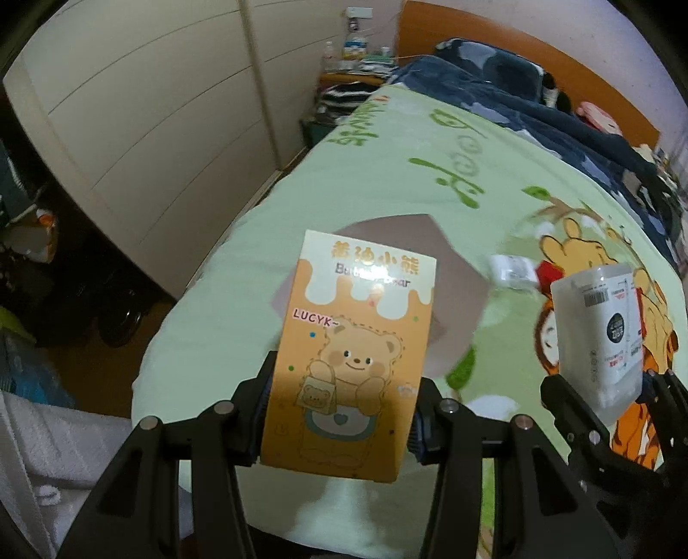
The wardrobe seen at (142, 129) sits 550 millimetres from the camera.
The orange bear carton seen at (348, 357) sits 75 millimetres from the camera.
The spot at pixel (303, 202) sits 495 millimetres from the camera.
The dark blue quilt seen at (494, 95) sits 824 millimetres from the camera.
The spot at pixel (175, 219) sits 874 millimetres from the camera.
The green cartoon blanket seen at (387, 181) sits 516 millimetres from the camera.
